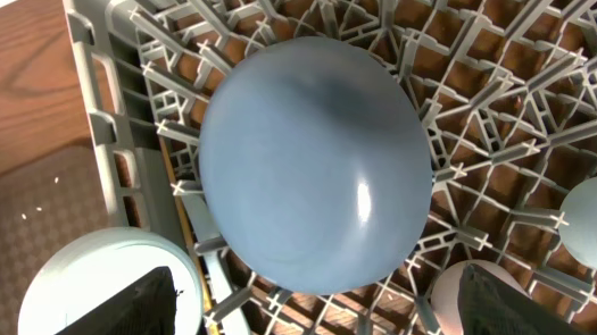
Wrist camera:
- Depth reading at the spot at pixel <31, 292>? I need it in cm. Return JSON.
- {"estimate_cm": 24.9}
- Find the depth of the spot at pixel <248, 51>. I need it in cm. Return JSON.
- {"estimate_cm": 37.7}
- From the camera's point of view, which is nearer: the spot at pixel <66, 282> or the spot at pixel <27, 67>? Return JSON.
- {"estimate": "spot at pixel <66, 282>"}
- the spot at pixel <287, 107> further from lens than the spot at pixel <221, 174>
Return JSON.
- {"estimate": false}
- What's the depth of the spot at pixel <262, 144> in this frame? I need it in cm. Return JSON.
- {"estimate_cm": 24.6}
